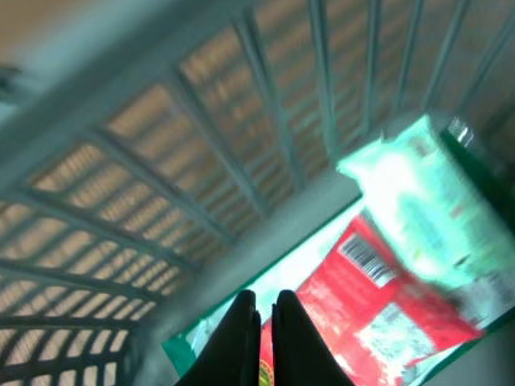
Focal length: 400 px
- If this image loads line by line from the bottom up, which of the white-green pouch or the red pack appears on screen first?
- The red pack
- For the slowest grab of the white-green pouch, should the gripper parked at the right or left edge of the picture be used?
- Left
